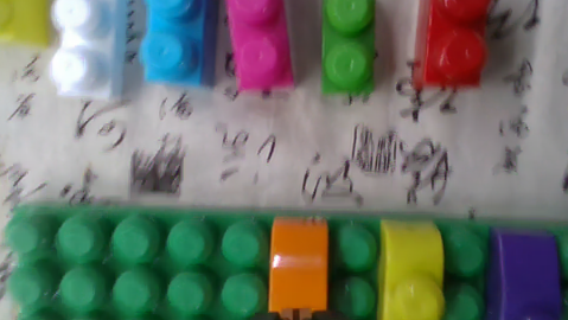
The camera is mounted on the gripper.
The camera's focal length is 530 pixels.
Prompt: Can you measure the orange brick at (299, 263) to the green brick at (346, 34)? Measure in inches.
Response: approx 5.1 in

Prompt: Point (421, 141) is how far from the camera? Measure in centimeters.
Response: 33.2 cm, roughly.

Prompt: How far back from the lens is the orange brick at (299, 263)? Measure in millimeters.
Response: Close to 294 mm.

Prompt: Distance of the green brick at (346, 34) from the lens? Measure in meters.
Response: About 0.302 m.

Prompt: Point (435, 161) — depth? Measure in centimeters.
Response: The depth is 33.2 cm.

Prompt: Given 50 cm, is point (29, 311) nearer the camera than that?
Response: Yes

